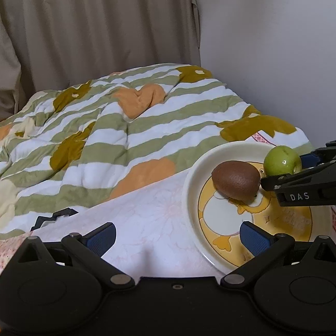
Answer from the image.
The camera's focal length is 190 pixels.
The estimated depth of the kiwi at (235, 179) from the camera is 0.219 m.
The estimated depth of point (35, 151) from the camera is 0.604 m.
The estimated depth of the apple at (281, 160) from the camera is 0.200 m.
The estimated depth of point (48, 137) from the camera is 0.680 m.
